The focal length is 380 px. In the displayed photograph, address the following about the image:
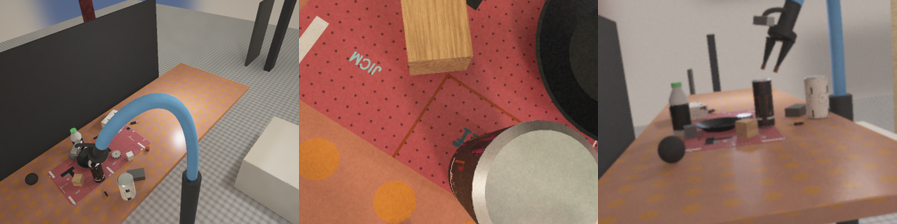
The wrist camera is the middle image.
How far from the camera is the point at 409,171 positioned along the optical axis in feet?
0.867

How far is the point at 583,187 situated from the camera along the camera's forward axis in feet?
0.442

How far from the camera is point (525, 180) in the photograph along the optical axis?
134 mm

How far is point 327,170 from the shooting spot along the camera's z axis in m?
0.261

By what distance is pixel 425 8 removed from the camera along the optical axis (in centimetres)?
23.6

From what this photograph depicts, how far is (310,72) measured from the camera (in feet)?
0.873

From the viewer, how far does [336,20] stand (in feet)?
0.891

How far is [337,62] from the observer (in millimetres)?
268
